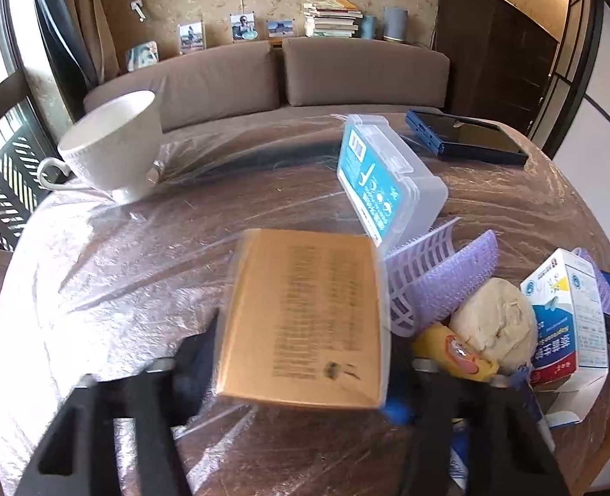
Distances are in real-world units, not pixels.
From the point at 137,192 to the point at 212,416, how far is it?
0.565 ft

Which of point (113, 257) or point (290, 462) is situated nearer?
point (290, 462)

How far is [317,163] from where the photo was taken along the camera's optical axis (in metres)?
0.202

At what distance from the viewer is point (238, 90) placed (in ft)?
3.315

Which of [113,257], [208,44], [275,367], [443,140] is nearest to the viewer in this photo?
[275,367]

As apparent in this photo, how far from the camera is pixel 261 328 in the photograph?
7.3 centimetres

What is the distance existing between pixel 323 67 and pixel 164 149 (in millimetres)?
1092

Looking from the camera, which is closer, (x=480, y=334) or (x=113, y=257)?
(x=480, y=334)

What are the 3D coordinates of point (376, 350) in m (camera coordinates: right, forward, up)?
(0.020, 0.070, -0.029)

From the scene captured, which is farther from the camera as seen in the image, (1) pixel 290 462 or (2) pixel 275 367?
(1) pixel 290 462

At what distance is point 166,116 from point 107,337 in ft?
3.954

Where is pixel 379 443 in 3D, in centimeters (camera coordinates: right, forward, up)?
(3.5, 9.3, -8.7)

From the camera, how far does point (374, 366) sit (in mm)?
67

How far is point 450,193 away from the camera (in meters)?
0.186

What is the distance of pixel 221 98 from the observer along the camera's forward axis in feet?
3.334

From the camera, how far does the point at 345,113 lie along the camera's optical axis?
3.664 ft

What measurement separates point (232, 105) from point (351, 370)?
1246 mm

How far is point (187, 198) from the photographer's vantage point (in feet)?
0.591

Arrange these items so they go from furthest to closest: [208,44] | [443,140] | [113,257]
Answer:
[208,44], [443,140], [113,257]

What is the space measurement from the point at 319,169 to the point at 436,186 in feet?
0.334

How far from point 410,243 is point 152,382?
0.118 m

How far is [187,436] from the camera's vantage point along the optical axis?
0.092m

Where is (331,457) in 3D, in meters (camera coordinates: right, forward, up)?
(0.013, 0.090, -0.091)
